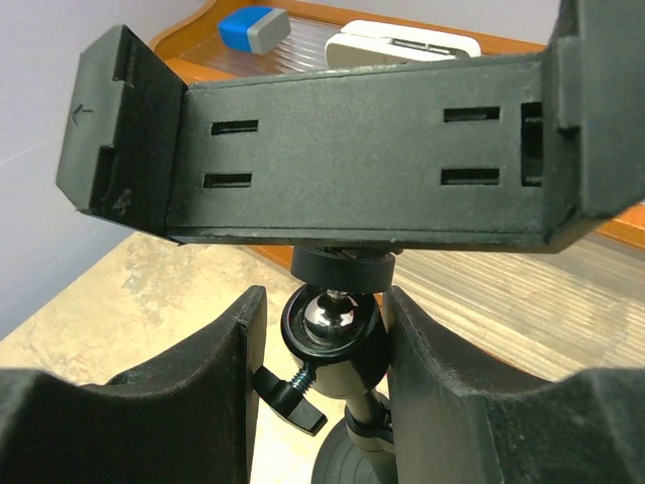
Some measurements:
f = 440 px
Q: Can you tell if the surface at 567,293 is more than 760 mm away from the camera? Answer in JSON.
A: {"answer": false}
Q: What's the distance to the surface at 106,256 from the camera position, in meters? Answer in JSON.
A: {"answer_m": 0.462}
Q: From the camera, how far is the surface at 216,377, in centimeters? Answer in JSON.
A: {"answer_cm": 8.0}
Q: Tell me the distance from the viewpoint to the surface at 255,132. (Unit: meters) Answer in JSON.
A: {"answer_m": 0.071}
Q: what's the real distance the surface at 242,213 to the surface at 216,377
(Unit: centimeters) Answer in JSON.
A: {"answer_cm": 3.2}
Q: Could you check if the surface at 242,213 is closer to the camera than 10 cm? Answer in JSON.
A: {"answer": true}
